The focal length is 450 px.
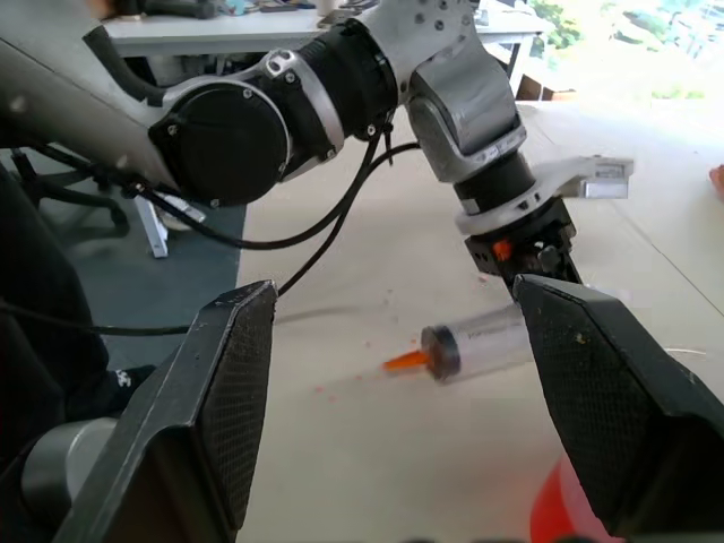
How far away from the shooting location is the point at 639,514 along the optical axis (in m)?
0.066

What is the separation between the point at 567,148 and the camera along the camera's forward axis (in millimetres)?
565

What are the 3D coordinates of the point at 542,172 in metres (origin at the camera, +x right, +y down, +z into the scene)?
(0.113, -0.060, 0.269)

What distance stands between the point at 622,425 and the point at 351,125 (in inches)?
8.47

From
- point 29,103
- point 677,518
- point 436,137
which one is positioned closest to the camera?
point 677,518

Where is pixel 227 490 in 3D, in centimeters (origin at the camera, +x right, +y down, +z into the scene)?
(-1.9, 3.3, 6.6)

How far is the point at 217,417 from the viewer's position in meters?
0.064

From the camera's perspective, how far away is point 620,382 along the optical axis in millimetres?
66

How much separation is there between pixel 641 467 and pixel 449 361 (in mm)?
217

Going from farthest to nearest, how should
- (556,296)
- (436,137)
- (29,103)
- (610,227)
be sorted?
(610,227)
(436,137)
(29,103)
(556,296)

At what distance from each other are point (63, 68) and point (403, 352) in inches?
9.52

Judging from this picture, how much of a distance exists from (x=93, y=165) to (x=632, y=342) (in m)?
0.259

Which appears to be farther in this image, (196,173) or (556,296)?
(196,173)

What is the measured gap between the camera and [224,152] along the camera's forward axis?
225mm

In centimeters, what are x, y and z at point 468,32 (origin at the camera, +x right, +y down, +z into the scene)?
(6.1, -13.0, 24.1)

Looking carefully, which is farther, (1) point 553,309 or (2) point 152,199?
(2) point 152,199

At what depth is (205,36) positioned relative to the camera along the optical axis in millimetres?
991

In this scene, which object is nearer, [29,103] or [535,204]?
[29,103]

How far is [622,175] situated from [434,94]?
0.134 meters

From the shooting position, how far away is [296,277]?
0.353 meters

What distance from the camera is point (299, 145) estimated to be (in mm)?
247

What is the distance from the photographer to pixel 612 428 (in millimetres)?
68

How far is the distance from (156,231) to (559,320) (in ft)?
4.408
